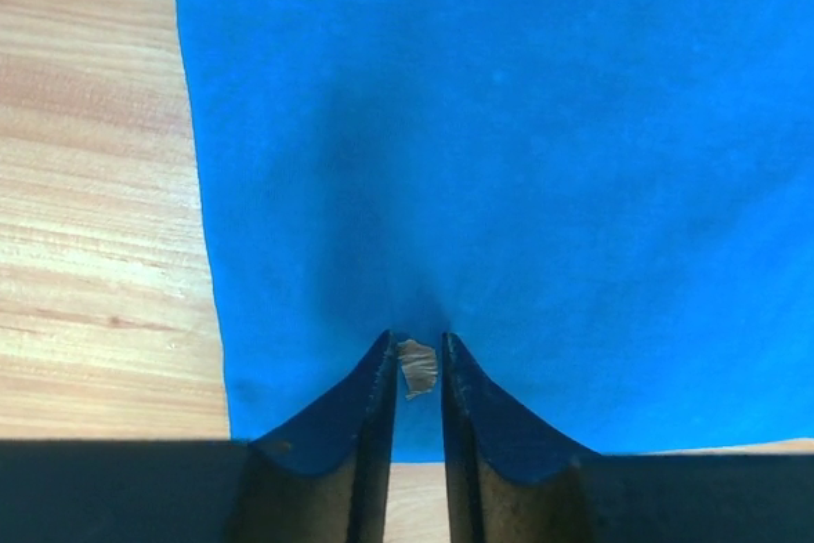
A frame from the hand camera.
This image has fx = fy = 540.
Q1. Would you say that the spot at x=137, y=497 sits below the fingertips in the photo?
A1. yes

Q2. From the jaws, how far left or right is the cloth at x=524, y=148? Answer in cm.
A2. right by 2.5

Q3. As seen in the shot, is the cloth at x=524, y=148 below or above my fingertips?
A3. above

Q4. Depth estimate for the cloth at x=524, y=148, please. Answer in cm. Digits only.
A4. 12.7

